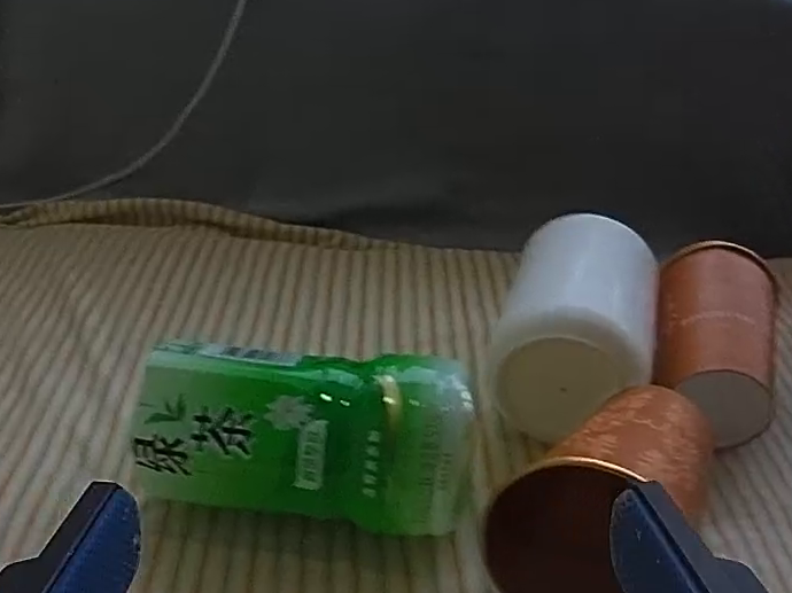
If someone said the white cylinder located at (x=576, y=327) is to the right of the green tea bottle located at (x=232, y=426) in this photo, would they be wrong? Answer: no
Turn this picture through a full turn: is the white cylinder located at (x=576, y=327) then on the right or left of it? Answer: right
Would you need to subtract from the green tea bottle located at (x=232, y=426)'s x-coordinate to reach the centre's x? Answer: no
